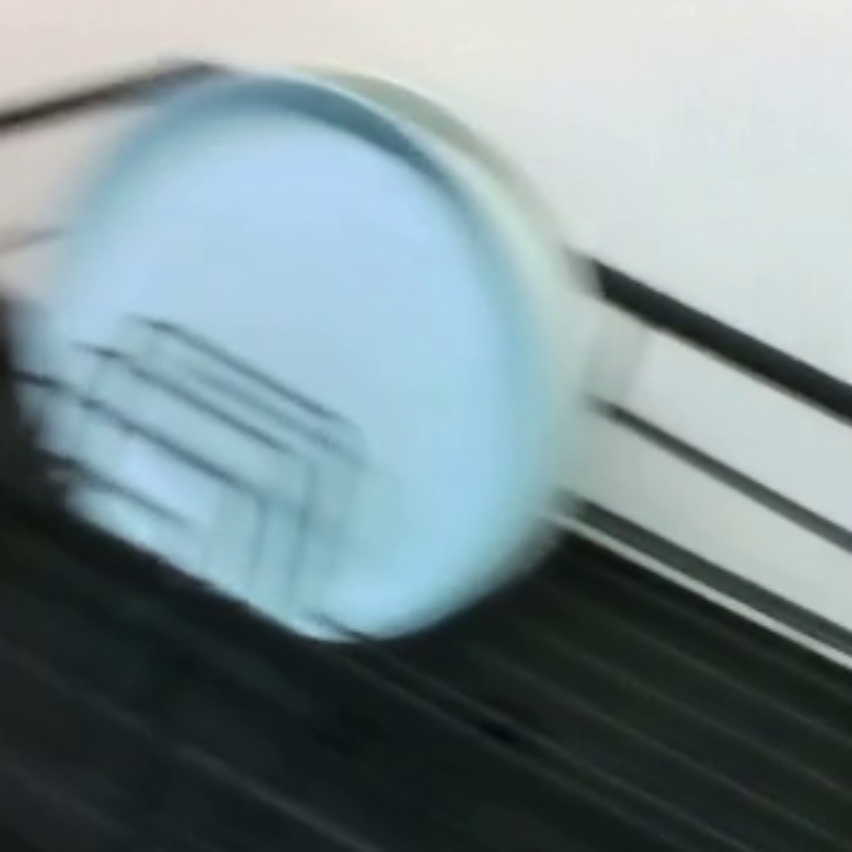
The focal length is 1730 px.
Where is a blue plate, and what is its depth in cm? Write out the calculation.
Position in the image: (281, 333)
Edge pixels: (70, 223), (556, 486)
Apparent span = sqrt((556 - 70)**2 + (486 - 223)**2) = 553 px
True span ~ 19.1 cm
Distance = focal length * true span / apparent span = 1730 * 19.1 / 553 = 59.8 cm
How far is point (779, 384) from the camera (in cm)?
62.7
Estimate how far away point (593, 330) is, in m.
0.582
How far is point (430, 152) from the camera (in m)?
0.549
